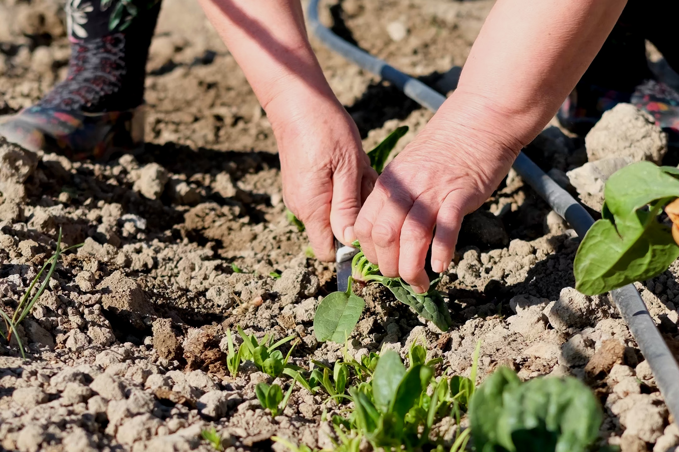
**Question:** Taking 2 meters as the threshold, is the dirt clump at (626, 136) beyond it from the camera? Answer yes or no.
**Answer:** no

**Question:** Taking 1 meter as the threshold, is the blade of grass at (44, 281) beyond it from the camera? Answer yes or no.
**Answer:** no

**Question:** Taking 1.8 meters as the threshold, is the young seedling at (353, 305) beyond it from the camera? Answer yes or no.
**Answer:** no

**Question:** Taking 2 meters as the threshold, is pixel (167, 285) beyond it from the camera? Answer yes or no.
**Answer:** no

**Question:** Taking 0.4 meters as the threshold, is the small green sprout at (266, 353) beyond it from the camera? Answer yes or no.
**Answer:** yes

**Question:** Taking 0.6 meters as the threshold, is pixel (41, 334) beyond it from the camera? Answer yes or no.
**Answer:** yes

